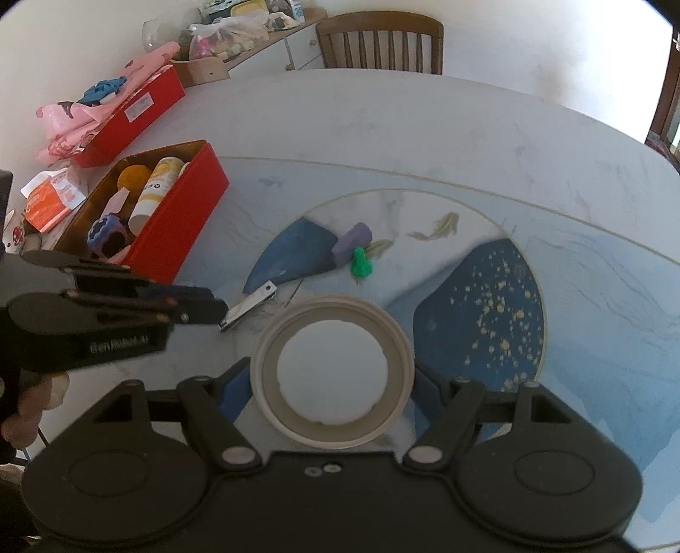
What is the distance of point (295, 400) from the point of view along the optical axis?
12.2 cm

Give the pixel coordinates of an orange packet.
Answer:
(51,199)

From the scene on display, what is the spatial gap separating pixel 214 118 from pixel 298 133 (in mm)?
215

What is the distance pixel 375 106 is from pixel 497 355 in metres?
0.370

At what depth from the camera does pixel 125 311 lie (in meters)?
0.133

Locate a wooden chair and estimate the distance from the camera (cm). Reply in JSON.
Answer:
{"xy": [382, 22], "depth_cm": 77.6}

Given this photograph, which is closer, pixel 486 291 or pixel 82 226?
pixel 486 291

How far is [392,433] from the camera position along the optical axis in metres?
0.181

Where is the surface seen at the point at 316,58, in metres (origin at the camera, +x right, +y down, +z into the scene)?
(-0.058, -0.830, 0.916)

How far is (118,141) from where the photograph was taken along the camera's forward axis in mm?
512

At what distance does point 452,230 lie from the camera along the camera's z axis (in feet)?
0.849

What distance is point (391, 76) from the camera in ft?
1.465

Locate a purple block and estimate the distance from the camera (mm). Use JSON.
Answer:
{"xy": [354, 242], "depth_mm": 246}

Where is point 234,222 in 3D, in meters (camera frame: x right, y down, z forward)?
(-0.101, -0.069, 0.314)

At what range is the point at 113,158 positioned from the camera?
520 millimetres

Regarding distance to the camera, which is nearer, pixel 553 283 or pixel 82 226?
pixel 553 283

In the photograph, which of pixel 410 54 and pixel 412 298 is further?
pixel 410 54

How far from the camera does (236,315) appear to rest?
249 millimetres

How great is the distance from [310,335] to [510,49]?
118.2 cm

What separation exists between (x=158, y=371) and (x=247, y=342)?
8.9 cm
